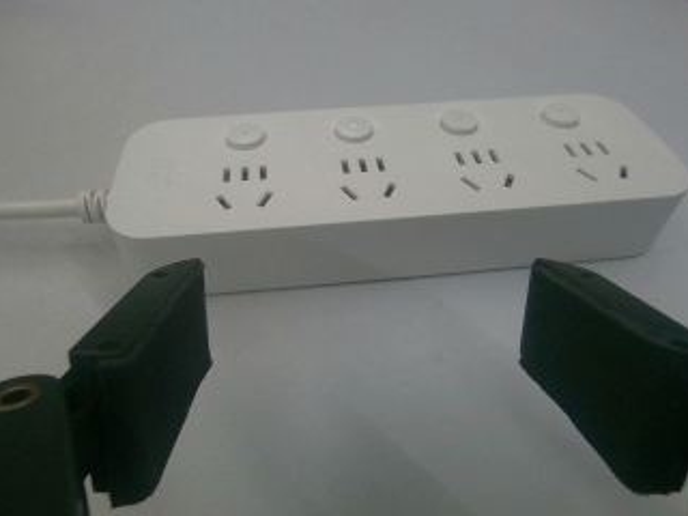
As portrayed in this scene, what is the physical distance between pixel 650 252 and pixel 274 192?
14.7 centimetres

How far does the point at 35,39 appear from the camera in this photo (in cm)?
29.2

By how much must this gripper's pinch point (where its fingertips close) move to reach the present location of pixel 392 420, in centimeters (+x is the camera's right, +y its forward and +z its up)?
(1.3, 2.5, -3.9)

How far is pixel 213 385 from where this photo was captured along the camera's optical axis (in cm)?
14.2

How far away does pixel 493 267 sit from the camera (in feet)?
0.565

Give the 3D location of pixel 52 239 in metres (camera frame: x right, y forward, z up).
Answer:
(-0.116, 0.177, 0.007)

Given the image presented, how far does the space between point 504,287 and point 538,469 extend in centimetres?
6.4

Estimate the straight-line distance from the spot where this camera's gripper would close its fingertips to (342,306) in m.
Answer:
0.052

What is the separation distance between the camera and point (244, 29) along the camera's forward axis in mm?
308

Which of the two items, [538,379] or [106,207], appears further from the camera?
[106,207]

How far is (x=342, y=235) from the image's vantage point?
0.487 feet

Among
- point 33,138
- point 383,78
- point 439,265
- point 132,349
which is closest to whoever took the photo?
point 132,349

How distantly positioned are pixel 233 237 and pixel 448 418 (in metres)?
0.084

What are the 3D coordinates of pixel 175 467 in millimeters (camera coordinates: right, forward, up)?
(-47, 125, -58)

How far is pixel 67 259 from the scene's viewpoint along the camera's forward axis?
17.2cm

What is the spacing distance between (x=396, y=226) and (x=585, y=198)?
0.210 ft

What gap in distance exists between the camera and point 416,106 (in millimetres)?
190

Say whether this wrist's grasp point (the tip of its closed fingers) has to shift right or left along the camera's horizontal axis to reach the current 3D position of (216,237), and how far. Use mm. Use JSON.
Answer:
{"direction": "left", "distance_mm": 41}

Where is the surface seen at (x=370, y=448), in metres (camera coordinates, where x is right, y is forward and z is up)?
(0.007, 0.132, -0.054)

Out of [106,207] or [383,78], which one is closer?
[106,207]

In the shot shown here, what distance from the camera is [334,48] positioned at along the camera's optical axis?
29.2 centimetres

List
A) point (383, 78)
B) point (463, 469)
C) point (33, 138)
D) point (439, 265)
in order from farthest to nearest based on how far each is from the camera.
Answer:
point (383, 78)
point (33, 138)
point (439, 265)
point (463, 469)

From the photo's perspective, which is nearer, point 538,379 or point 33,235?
point 538,379

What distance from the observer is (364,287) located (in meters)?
0.170

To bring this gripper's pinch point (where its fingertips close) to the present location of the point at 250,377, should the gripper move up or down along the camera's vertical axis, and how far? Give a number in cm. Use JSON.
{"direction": "down", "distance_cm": 2.9}

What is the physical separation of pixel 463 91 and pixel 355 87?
0.194 feet
